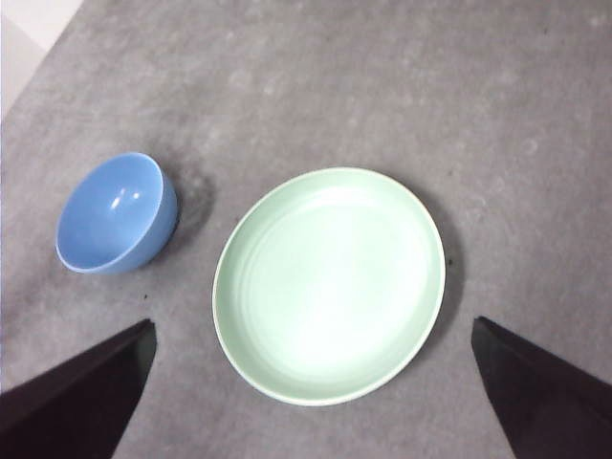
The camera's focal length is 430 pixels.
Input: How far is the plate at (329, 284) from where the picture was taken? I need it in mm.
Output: Depth: 364 millimeters.
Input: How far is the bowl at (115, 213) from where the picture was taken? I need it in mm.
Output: Depth: 494 millimeters.
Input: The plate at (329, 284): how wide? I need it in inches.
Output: I'd estimate 7.5 inches.
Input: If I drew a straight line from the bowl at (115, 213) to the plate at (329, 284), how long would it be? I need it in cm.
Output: Somewhere around 28.0 centimeters.
